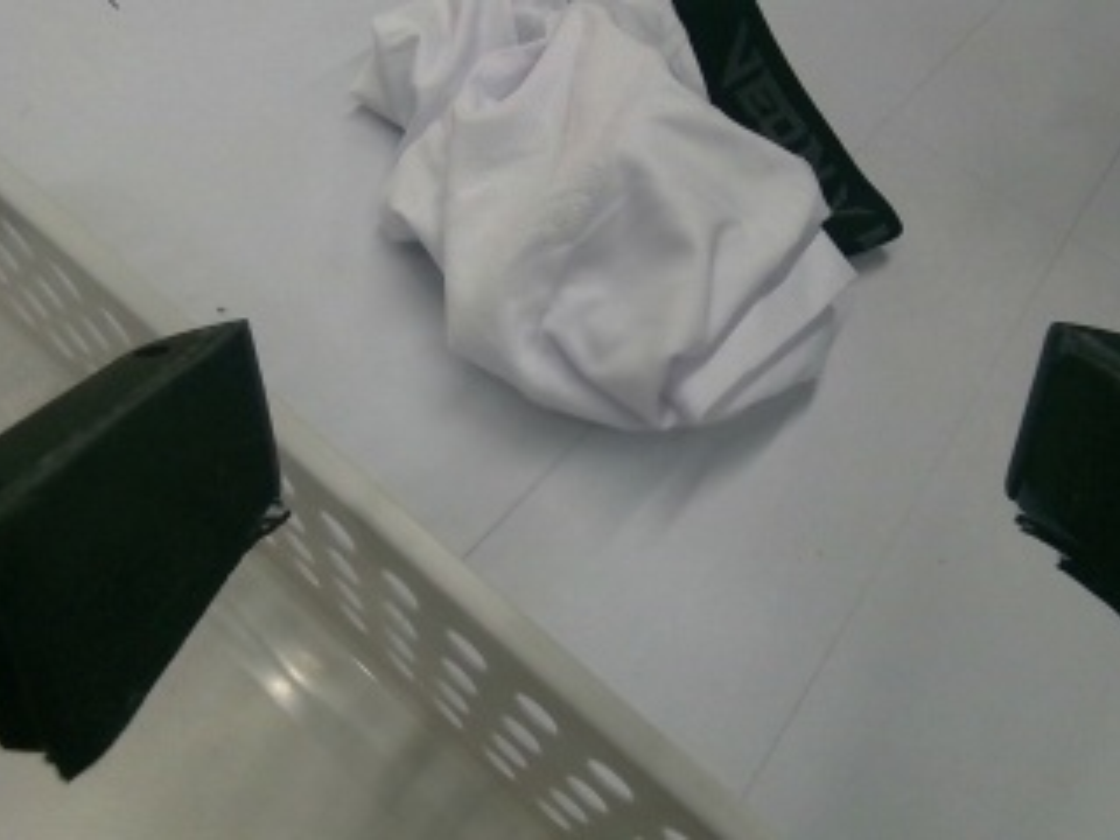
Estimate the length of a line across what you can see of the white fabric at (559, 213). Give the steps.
Real size ≈ 10.2 cm
Edges: (439, 262), (754, 134)
Size in the image = √((754 − 439)² + (262 − 134)²) = 340 px
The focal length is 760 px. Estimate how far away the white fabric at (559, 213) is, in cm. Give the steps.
Depth = focal length × real size ÷ size in the image = 760 × 10.2 ÷ 340 = 22.8 cm
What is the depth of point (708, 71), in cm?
28.8
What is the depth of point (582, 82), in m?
0.226
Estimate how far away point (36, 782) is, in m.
0.162
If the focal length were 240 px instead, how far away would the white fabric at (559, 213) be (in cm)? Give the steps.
Depth = focal length × real size ÷ size in the image = 240 × 10.2 ÷ 340 = 7.2 cm
